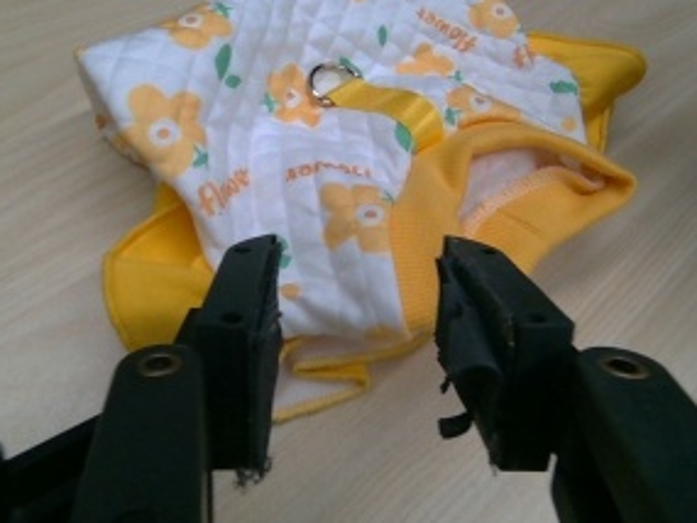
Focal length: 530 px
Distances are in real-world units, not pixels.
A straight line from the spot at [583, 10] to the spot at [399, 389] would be 0.29 meters long.
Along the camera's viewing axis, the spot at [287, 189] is 0.17 meters out.
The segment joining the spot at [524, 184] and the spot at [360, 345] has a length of 0.09 meters.
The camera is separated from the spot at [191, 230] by 0.16 meters.
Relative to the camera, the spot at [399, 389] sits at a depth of 0.17 meters.
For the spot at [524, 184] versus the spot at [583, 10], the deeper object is the spot at [583, 10].
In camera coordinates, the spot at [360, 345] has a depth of 0.16 meters.
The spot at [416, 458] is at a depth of 0.16 meters.
